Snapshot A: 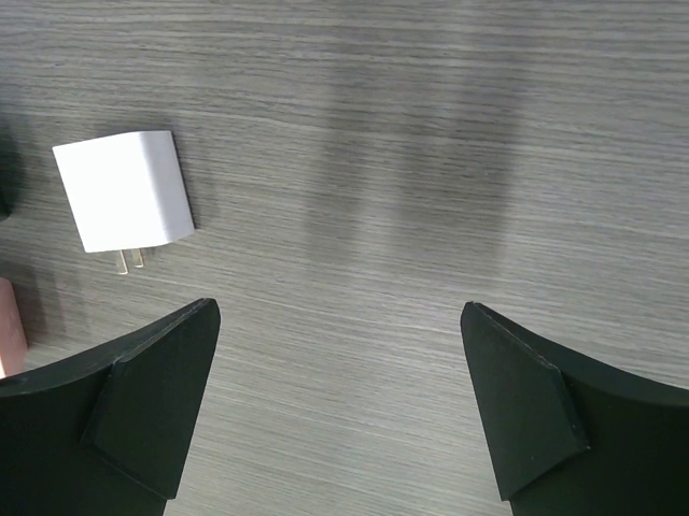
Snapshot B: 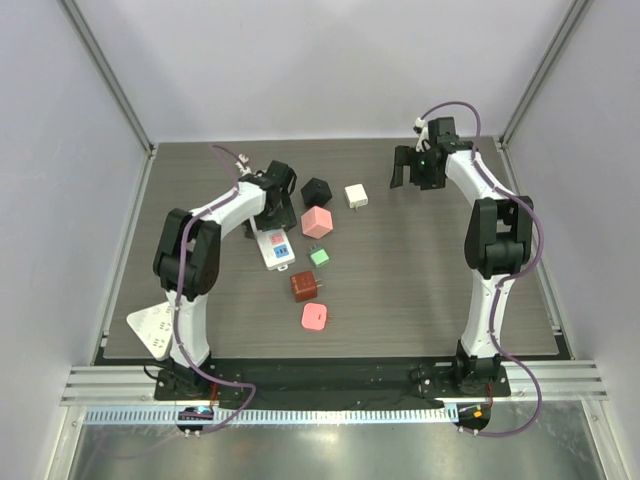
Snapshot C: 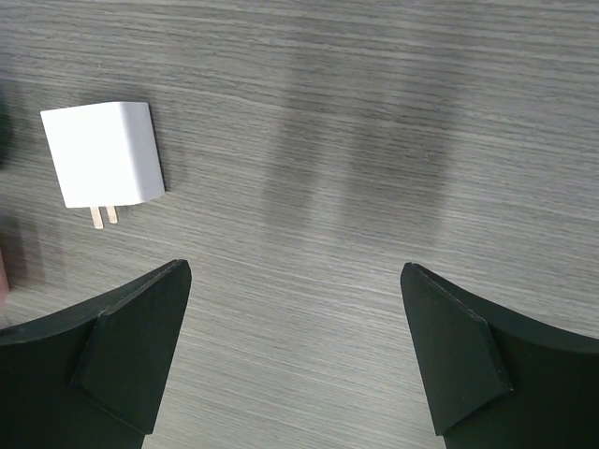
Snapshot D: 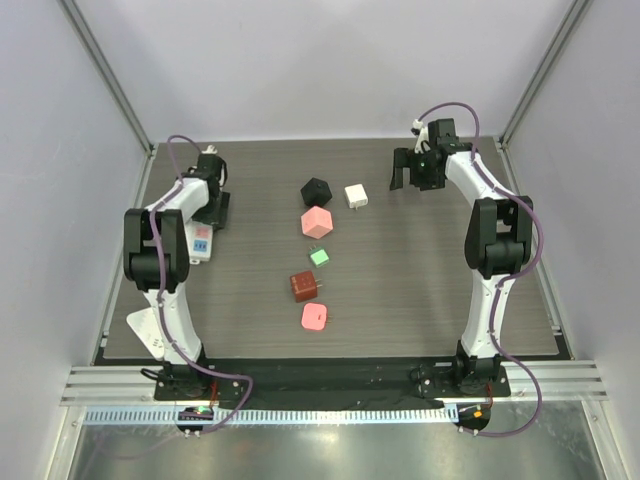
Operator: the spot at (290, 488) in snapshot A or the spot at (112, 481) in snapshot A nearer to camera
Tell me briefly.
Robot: The spot at (112, 481) in snapshot A is in front.
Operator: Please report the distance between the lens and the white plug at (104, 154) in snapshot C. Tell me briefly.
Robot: Maybe 20.0 cm.
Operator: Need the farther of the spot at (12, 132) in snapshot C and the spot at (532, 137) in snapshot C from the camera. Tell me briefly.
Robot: The spot at (12, 132) in snapshot C is the more distant one.
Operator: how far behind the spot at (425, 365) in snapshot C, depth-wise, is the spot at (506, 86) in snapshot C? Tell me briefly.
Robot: The gap is 5.4 cm.
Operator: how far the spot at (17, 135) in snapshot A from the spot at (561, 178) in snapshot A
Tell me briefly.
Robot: Around 30.3 cm, point to point.
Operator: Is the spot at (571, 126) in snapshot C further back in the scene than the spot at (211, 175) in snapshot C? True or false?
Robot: false
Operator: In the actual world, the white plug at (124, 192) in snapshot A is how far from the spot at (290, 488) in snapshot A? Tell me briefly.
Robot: I'd say 21.4 cm.
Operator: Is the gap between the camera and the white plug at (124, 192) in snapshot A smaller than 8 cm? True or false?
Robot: false
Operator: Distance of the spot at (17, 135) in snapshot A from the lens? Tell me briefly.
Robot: Looks like 25.1 cm.
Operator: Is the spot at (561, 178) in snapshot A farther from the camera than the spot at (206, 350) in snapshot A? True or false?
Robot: true
